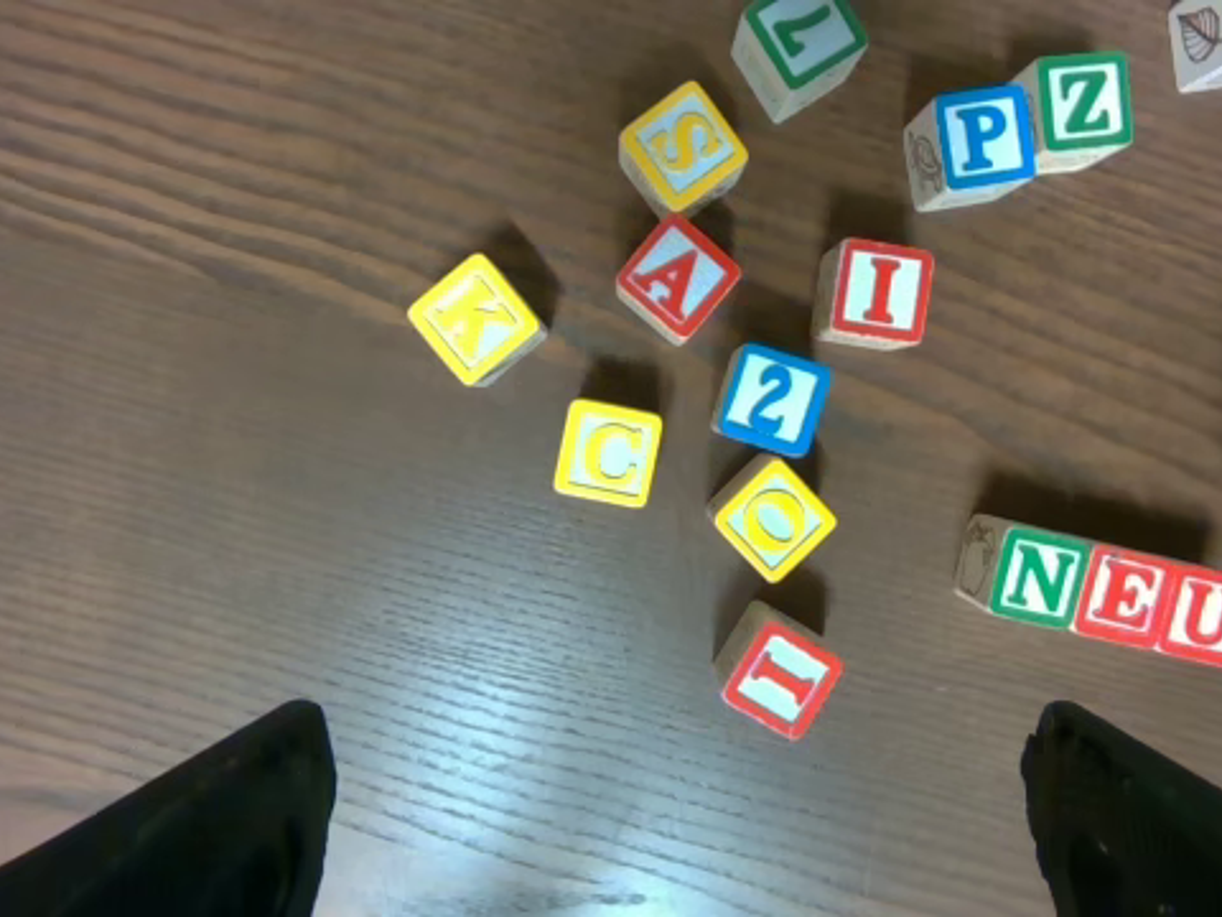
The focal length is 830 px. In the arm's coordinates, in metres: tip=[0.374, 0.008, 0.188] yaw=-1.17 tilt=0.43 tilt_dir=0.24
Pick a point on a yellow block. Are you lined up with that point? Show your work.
Yellow block: pixel (612, 434)
Where the gripper would land: (628, 535)
Offset right in the image ≈ -0.006 m
Offset up in the image ≈ 0.035 m
Image right, in the arm's axes = (cos(yaw), sin(yaw)) = (cos(-1.17), sin(-1.17)) = (0.390, -0.921)
Image up, in the arm's axes = (-sin(yaw), cos(yaw)) = (0.921, 0.390)
Move = offset right × image right + offset up × image up = -0.006 × (0.390, -0.921) + 0.035 × (0.921, 0.390) = (0.030, 0.019) m
New position = tip + move = (0.374, 0.008) + (0.030, 0.019) = (0.404, 0.027) m
Distance to move = √(0.030² + 0.019²) = 0.036 m
Lined up (within 0.02 m)? 0.036 ≥ 0.02, so no
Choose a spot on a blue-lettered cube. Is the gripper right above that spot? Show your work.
Blue-lettered cube: pixel (777, 383)
Where the gripper would land: (628, 535)
Offset right in the image ≈ 0.046 m
Offset up in the image ≈ 0.052 m
Image right, in the arm's axes = (cos(yaw), sin(yaw)) = (cos(-1.17), sin(-1.17)) = (0.390, -0.921)
Image up, in the arm's axes = (-sin(yaw), cos(yaw)) = (0.921, 0.390)
Move = offset right × image right + offset up × image up = 0.046 × (0.390, -0.921) + 0.052 × (0.921, 0.390) = (0.066, -0.022) m
New position = tip + move = (0.374, 0.008) + (0.066, -0.022) = (0.440, -0.014) m
Distance to move = √(0.066² + (-0.022)²) = 0.070 m
Lined up (within 0.02 m)? 0.070 ≥ 0.02, so no
